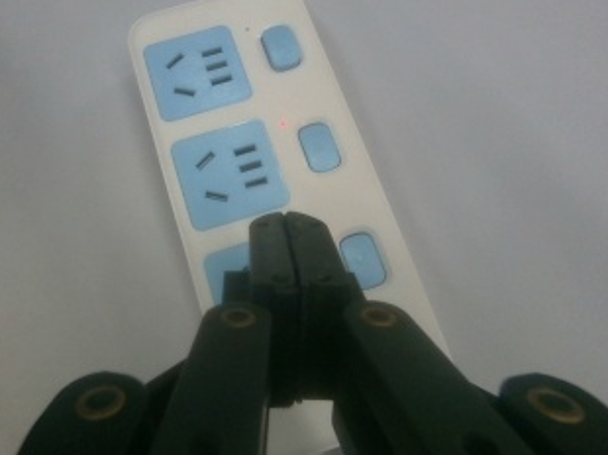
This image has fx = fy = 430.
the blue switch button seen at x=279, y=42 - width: 1.2 centimetres
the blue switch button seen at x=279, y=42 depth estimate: 16.1 centimetres
